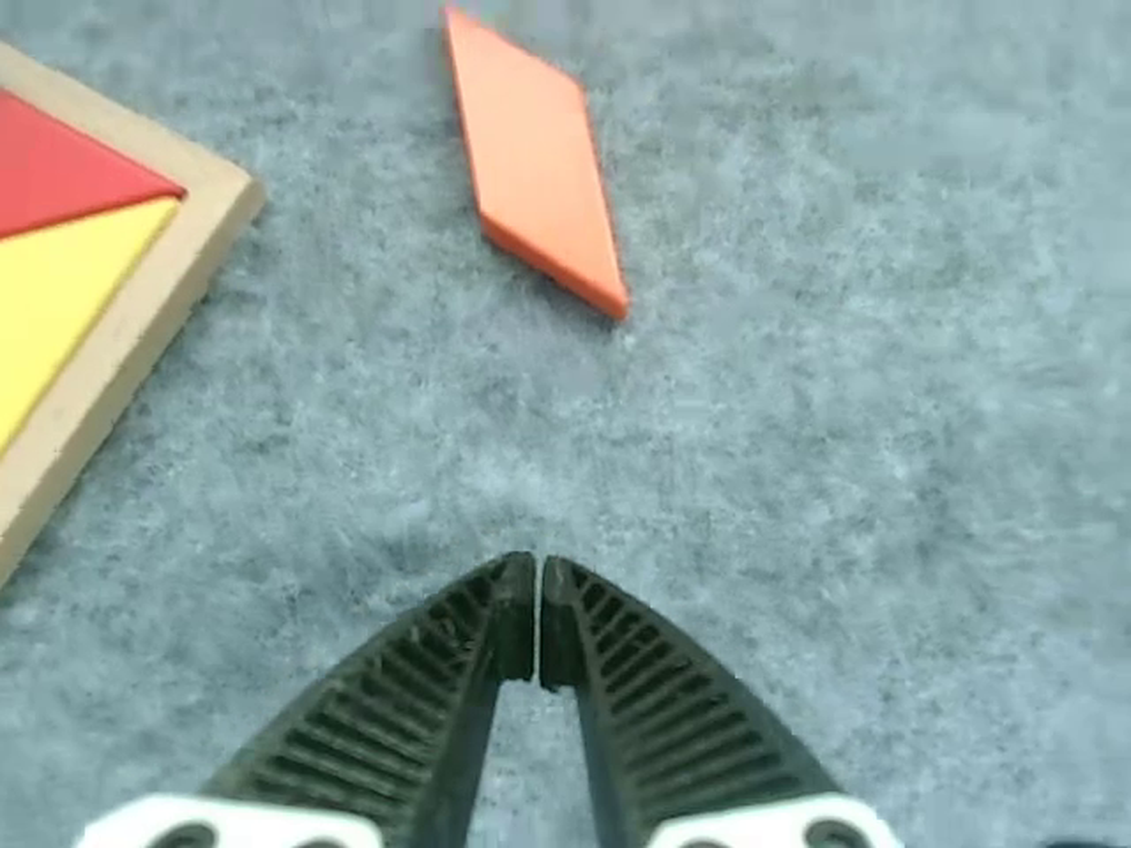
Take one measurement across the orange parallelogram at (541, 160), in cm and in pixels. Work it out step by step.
True size ≈ 2.6 cm
Opposite edges: (470, 176), (595, 149)
Size in pixels = √((595 − 470)² + (176 − 149)²) = 128 px
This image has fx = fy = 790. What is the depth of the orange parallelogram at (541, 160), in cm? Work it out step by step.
Depth = focal length × true size ÷ size in pixels = 790 × 2.6 ÷ 128 = 16.0 cm
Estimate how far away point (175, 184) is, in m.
0.160
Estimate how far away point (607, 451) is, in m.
0.156
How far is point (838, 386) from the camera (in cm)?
15.7
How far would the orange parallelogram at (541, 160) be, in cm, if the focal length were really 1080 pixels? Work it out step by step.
Depth = focal length × true size ÷ size in pixels = 1080 × 2.6 ÷ 128 = 21.9 cm
